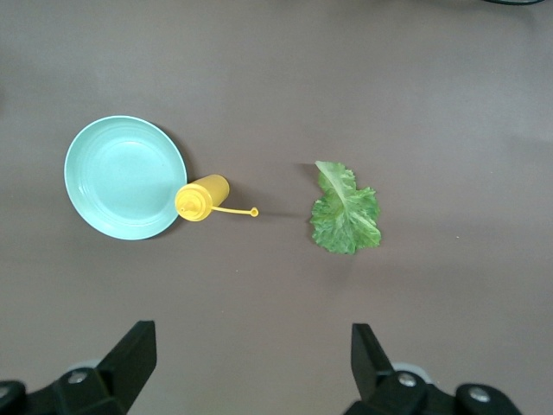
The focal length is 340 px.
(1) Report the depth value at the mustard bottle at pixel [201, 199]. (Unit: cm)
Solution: 41.0 centimetres
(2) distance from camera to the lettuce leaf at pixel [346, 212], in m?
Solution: 0.536 metres
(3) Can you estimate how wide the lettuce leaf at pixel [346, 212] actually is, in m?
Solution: 0.108 metres
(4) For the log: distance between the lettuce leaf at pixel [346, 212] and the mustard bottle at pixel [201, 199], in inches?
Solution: 9.4 inches
